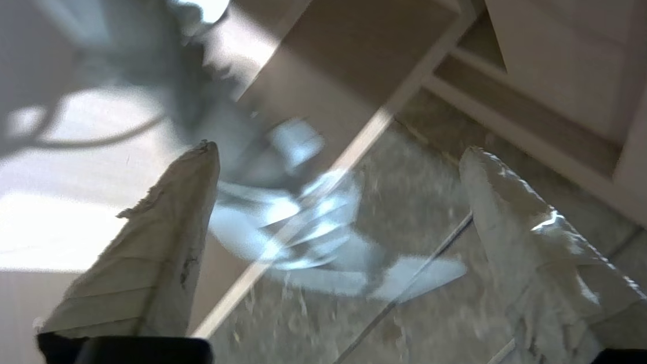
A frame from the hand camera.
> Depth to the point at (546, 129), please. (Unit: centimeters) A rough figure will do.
23 centimeters
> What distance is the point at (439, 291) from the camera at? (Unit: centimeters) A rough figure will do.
32 centimeters
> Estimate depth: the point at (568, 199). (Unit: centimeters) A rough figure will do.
28 centimeters
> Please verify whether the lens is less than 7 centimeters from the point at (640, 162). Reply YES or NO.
NO
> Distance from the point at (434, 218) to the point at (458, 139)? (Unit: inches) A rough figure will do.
3 inches
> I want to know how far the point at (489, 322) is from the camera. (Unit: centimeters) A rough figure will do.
29 centimeters
